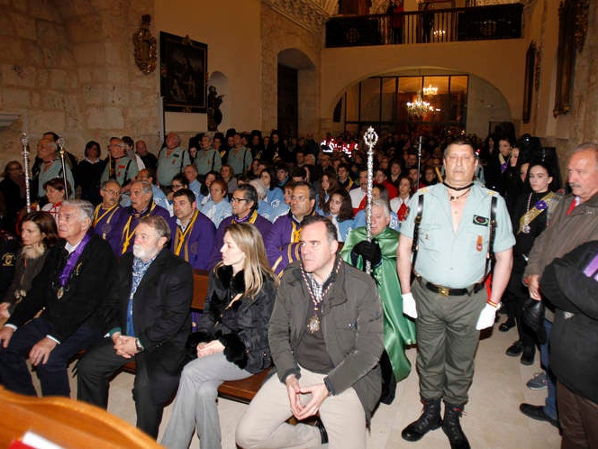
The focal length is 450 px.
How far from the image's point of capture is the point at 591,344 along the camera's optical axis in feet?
6.70

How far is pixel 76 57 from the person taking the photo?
9.41m

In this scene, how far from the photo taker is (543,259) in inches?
114

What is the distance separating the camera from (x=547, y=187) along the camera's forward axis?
3979mm

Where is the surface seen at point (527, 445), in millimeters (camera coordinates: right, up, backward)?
(1548, -1498, -2993)

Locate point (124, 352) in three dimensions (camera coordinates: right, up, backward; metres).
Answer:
(-1.19, -0.88, -3.12)

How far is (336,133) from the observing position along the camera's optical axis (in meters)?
20.4

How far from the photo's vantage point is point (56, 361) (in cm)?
330

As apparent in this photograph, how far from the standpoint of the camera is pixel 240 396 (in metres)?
2.96

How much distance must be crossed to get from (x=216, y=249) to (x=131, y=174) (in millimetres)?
3888

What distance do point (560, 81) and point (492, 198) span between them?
590 centimetres

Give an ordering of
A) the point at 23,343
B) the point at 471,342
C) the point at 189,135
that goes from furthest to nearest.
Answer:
the point at 189,135 → the point at 23,343 → the point at 471,342

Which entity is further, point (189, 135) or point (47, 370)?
point (189, 135)

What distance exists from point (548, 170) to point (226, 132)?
9.86 metres

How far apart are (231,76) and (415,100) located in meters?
13.3

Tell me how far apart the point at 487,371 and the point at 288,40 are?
14.3 metres

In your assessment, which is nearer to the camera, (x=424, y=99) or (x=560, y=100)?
(x=560, y=100)

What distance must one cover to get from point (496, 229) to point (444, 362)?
0.98m

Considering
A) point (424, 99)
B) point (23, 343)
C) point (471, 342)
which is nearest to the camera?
point (471, 342)

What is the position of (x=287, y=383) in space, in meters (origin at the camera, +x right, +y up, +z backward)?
(-0.06, -0.89, -2.53)

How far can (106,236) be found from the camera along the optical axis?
5.14m

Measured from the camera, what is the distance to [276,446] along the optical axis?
262 cm

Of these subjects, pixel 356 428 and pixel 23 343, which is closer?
pixel 356 428
